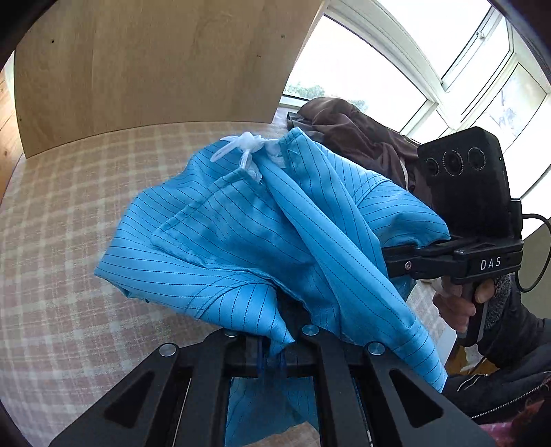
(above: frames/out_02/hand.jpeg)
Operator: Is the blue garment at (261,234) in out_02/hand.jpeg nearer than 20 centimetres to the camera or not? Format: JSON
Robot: {"result": true}
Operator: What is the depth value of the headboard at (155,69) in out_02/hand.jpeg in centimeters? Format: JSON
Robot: {"result_cm": 25.0}
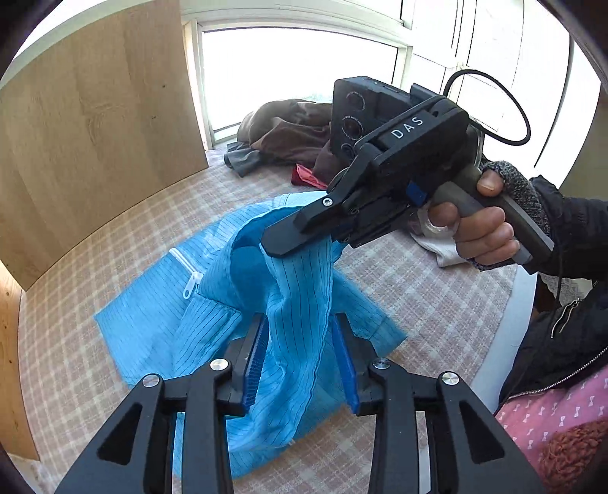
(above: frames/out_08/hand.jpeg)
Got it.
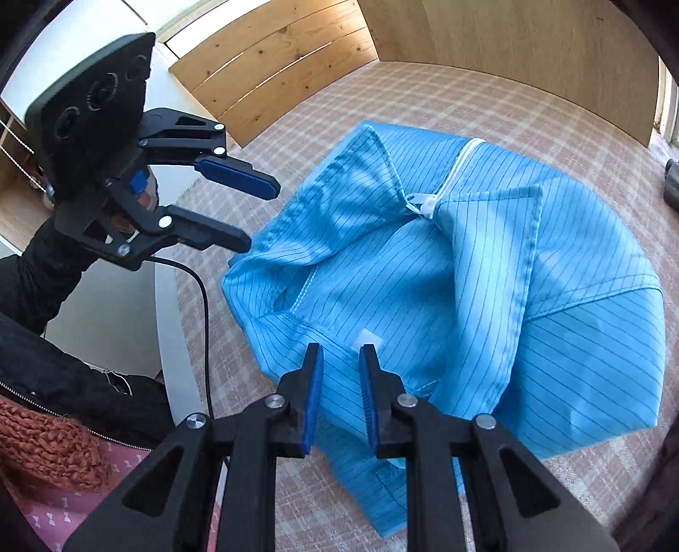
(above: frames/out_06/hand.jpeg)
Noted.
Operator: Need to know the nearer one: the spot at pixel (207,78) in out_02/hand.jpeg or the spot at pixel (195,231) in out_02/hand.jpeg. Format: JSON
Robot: {"result": "spot at pixel (195,231) in out_02/hand.jpeg"}
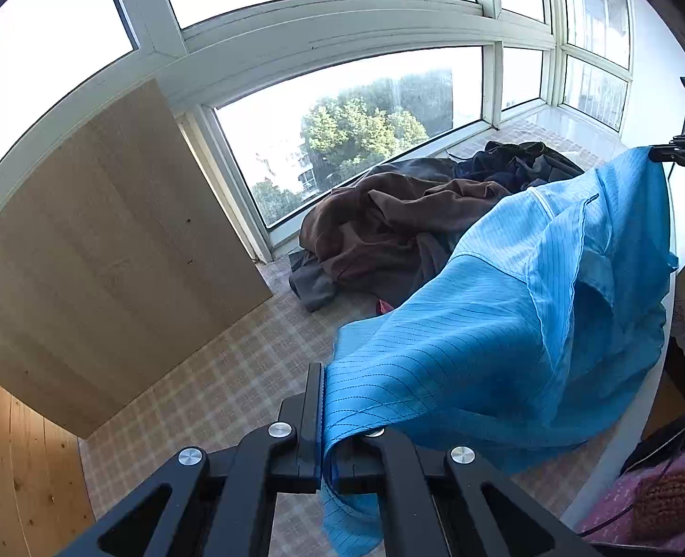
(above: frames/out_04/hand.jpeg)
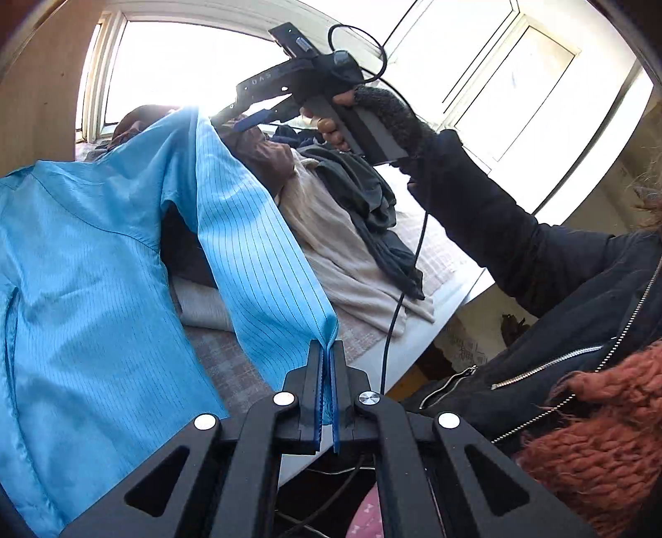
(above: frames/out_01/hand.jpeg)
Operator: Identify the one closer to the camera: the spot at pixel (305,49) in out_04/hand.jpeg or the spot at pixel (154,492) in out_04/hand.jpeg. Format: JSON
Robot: {"result": "spot at pixel (154,492) in out_04/hand.jpeg"}
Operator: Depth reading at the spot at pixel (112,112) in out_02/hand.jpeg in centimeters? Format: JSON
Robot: {"result_cm": 25.7}
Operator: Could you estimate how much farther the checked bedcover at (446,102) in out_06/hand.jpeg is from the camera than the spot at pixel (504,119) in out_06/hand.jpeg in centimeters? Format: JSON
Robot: {"result_cm": 5.7}
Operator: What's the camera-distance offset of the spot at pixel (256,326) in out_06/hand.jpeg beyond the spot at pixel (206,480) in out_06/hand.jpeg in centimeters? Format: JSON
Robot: {"result_cm": 11.1}
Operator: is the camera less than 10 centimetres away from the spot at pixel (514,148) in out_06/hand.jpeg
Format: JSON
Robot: {"result": false}
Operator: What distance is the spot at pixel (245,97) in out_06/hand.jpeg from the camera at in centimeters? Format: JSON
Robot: {"result_cm": 44.9}
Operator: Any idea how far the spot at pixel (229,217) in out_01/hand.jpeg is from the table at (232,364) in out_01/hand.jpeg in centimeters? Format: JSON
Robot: {"result_cm": 19.4}
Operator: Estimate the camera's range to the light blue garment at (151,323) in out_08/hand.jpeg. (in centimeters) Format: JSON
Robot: {"result_cm": 20.2}
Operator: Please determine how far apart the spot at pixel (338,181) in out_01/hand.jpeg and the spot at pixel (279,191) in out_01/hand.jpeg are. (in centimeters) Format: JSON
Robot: {"result_cm": 12.0}
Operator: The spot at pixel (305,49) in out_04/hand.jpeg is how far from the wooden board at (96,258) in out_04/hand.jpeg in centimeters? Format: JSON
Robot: {"result_cm": 41.9}
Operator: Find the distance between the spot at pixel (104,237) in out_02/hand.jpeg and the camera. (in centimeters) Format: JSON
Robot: {"result_cm": 16.9}
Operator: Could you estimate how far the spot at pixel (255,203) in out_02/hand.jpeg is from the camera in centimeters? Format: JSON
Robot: {"result_cm": 9.4}
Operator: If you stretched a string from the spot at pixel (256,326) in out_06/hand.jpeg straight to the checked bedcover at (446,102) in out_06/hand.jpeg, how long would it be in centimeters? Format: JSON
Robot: {"result_cm": 37.7}
